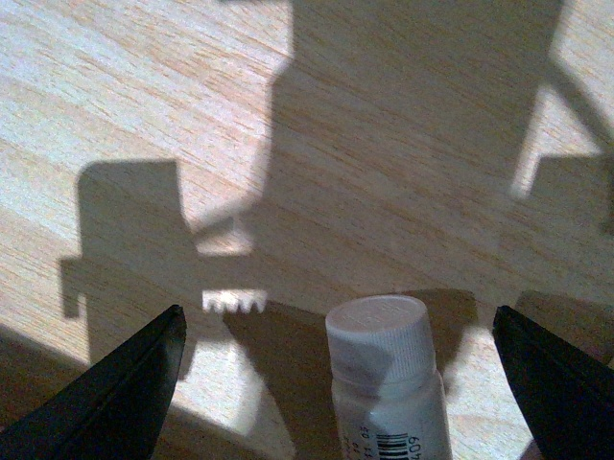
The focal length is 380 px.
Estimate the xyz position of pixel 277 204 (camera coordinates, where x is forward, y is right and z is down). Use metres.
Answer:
(0.117, -0.009, -0.009)

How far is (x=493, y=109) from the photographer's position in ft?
0.372

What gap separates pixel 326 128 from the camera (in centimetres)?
11.4

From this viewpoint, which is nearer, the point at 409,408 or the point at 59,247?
the point at 409,408

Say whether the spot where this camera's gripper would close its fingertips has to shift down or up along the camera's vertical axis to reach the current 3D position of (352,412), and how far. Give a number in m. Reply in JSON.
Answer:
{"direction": "down", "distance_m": 0.025}

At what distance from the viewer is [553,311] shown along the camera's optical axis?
123 millimetres

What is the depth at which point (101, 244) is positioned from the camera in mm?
119

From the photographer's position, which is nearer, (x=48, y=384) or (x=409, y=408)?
(x=409, y=408)

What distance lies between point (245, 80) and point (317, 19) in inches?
1.07

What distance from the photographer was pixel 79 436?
6.1 centimetres

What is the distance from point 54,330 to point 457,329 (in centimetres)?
13.0

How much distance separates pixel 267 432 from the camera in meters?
0.128

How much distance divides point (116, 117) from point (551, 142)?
0.430ft

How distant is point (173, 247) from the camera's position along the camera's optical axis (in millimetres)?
119

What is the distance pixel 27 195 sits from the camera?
0.380 feet

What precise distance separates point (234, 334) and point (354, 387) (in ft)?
0.141

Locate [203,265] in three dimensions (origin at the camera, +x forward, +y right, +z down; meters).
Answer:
(0.120, -0.032, 0.010)

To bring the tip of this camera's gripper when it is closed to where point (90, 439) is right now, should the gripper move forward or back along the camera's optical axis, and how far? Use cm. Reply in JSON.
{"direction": "back", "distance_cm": 3.6}

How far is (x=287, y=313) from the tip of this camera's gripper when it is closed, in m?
0.026

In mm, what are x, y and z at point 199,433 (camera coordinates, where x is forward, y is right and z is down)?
(128, -36, 67)

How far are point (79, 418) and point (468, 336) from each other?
109 mm

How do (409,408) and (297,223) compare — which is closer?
(409,408)

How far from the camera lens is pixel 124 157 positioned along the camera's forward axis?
0.376ft

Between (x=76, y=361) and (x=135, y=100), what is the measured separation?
0.086m

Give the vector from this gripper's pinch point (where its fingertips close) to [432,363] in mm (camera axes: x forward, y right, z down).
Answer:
(1, 25, 12)
